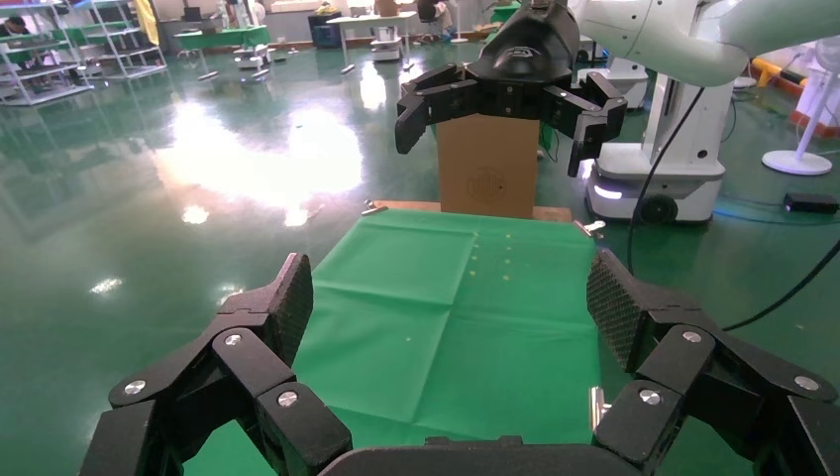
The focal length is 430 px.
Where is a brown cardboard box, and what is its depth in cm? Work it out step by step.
Pixel: (485, 143)
Endpoints: (439, 161), (536, 168)
Apparent size = √((536 - 439)² + (168 - 161)²) = 97 px
Actual size ≈ 33.5 cm
Distance = focal length · actual size / apparent size = 430 · 33.5 / 97 = 148.5 cm
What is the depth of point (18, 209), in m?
2.594
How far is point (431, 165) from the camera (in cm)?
297.1
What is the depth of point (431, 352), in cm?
72.0
